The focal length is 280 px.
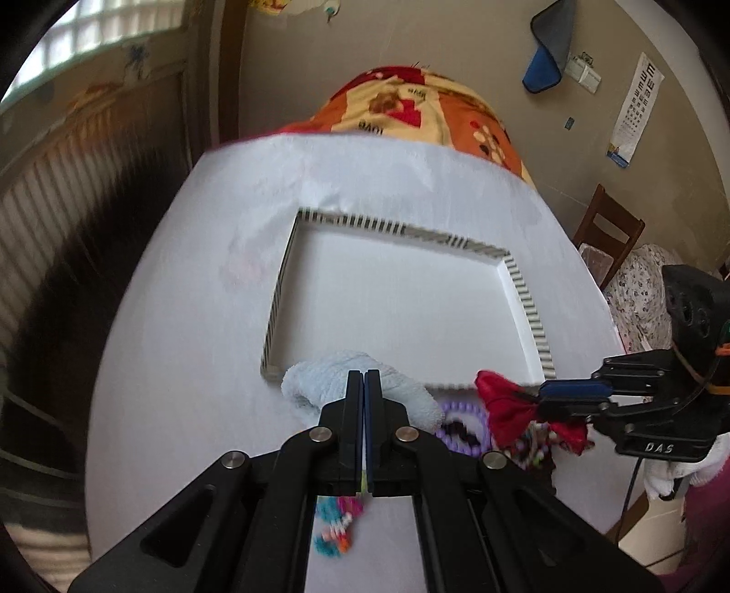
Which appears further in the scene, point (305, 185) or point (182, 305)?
point (305, 185)

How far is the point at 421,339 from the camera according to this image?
315 mm

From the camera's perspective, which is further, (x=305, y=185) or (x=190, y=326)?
(x=305, y=185)

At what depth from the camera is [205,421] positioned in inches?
8.35

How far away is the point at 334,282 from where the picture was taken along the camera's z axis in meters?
0.335

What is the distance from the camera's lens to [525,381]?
0.311 metres

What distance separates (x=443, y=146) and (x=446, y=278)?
1.012 ft

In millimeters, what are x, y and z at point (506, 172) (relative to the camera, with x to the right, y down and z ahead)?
(324, -306, 532)

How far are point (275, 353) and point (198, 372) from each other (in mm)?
83

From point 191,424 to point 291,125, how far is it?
1.667 feet

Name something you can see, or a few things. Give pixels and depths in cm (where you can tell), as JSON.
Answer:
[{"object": "pale blue fluffy scrunchie", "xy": [320, 379], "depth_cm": 13.5}, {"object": "striped tray", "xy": [526, 299], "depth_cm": 35.8}, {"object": "worktop", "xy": [183, 319], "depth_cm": 26.2}, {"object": "eye chart", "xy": [634, 110]}]

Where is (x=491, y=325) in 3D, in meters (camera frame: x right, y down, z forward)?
(0.172, 0.027, 0.353)

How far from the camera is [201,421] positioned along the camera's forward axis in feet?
0.691

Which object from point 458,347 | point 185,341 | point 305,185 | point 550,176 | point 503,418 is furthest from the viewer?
point 550,176

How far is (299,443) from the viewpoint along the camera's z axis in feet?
0.236

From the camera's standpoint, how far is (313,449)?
70 millimetres

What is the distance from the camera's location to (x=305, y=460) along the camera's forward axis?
0.215 feet
